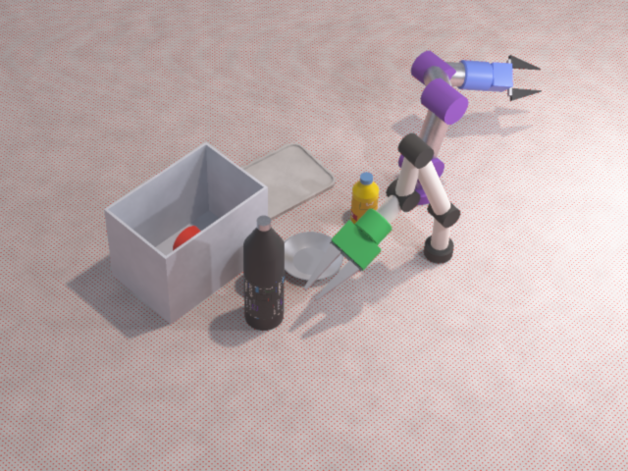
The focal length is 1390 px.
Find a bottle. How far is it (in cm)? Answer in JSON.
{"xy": [264, 277], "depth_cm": 294.2}
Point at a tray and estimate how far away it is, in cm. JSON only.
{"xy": [290, 178], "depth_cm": 339.3}
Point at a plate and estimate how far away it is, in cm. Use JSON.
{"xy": [308, 254], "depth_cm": 322.6}
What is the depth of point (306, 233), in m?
3.246
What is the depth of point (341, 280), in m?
2.998
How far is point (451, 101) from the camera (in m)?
3.155
